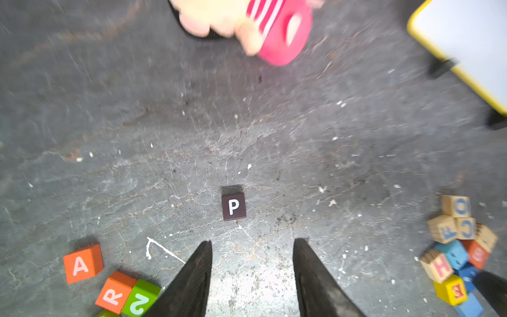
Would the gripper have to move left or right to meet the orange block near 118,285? Left
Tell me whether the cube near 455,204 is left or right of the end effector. Right
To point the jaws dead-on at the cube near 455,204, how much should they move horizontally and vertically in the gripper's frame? Right 0.312 metres, down 0.104 metres
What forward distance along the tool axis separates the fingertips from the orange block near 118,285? 0.054 metres
